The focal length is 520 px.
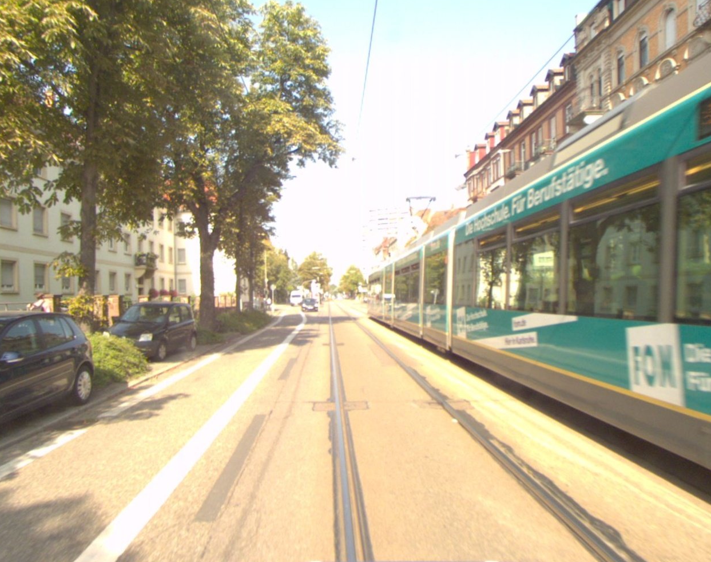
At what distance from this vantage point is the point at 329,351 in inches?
583

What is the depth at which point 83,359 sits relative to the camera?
307 inches

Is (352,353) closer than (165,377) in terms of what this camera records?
No

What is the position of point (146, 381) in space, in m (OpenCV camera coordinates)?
(-4.51, 2.14, 10.69)

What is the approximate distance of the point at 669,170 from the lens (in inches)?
165

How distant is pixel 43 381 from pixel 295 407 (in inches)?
137

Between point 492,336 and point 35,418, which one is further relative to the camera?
point 492,336

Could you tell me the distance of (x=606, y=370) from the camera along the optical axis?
4933 millimetres

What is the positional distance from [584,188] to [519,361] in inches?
102

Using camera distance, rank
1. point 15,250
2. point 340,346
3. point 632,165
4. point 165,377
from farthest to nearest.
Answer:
1. point 15,250
2. point 340,346
3. point 165,377
4. point 632,165

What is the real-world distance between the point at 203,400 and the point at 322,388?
2.09 m

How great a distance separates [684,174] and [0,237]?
26.3m

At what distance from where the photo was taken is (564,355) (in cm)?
577

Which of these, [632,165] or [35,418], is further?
[35,418]

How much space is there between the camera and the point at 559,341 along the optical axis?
5.92 meters

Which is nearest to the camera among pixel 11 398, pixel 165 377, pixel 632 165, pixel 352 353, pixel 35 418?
pixel 632 165

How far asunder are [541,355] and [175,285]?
4688 cm

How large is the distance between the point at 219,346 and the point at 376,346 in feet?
18.1

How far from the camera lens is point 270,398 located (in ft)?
27.7

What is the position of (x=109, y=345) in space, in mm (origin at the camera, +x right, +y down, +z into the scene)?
(-5044, 1323, 10180)

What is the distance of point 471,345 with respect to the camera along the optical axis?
30.8ft

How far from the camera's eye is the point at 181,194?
1779 centimetres

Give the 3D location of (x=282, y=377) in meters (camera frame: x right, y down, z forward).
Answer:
(-1.56, 2.00, 10.58)
